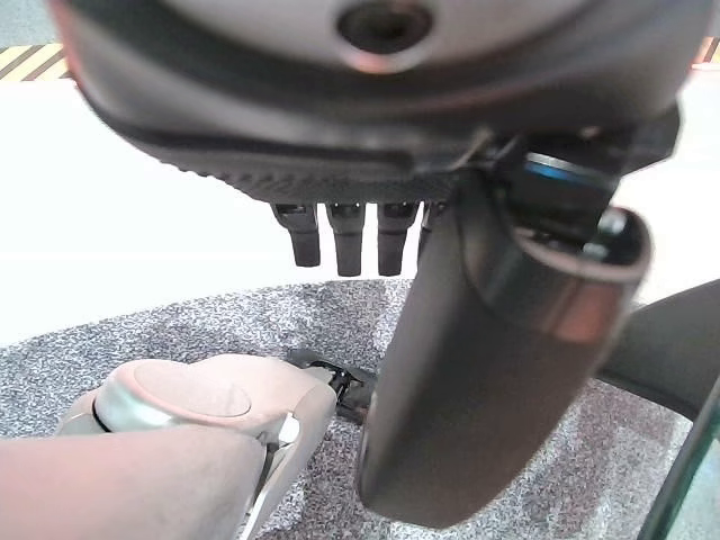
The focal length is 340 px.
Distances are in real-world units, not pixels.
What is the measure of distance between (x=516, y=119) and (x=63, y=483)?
0.472 ft

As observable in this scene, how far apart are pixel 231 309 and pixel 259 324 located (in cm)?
4.2

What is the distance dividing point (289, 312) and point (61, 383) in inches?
11.11

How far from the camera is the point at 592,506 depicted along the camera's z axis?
0.47 m

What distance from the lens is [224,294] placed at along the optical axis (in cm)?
46.3

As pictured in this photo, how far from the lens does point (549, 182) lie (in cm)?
5.7

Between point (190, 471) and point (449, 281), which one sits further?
point (190, 471)

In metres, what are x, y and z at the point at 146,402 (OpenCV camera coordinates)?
(-0.112, 0.058, 0.167)

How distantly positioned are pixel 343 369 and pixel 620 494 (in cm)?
43.4

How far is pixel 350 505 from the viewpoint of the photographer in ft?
1.42

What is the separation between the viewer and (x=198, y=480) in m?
0.13

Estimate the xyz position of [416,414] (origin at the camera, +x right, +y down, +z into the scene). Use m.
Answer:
(0.008, 0.025, 0.066)

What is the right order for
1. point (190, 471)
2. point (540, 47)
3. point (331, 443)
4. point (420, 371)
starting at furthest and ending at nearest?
point (331, 443) > point (190, 471) > point (420, 371) > point (540, 47)

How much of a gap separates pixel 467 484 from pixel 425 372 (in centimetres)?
3.0

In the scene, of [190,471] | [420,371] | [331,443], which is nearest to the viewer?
[420,371]

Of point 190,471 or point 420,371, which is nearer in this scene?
point 420,371

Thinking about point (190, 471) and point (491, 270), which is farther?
point (190, 471)

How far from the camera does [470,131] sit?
5.2 cm

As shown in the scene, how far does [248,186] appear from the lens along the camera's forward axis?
7.7 cm

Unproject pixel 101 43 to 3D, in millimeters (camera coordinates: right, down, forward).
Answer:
(-34, -30, 42)

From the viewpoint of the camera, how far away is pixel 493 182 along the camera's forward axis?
0.06 meters

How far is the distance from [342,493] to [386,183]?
1.519 ft

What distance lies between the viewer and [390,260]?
18.1 centimetres
